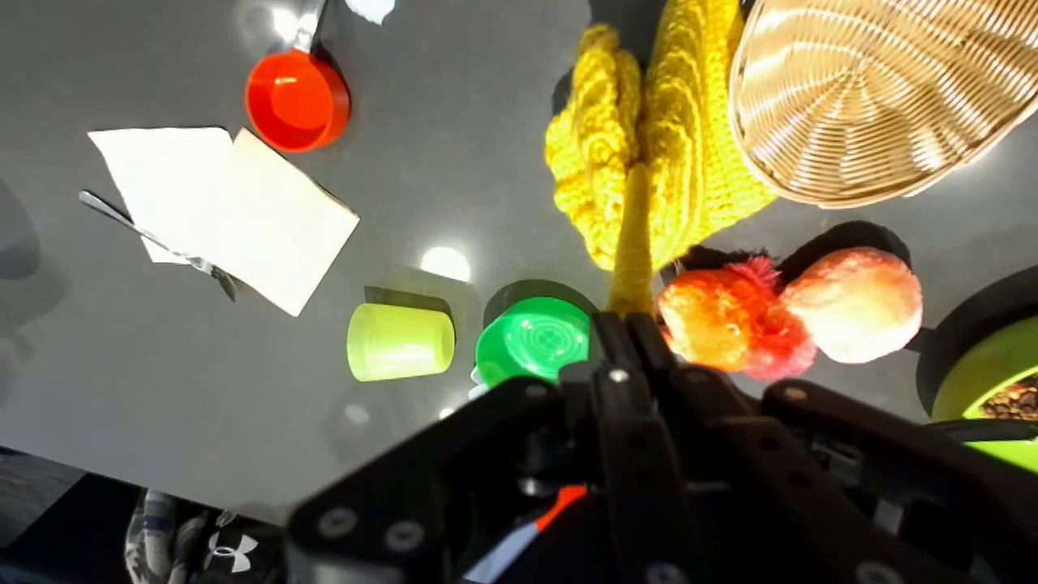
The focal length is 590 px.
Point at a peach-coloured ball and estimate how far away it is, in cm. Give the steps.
Pixel: (855, 303)
Edge pixels: (822, 257), (898, 350)
Size in pixels = sqrt((898 - 822)^2 + (350 - 257)^2) = 120 px
Physical size ≈ 8.1 cm
Distance = focal length * physical size / size in pixels = 590 * 8.1 / 120 = 39.8 cm
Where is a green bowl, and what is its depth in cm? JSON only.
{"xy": [527, 341], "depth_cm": 56.9}
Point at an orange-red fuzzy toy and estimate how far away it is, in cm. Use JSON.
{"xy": [714, 319], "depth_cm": 43.5}
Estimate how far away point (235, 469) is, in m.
0.859
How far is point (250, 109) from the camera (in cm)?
47.4
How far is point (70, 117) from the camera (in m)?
0.585
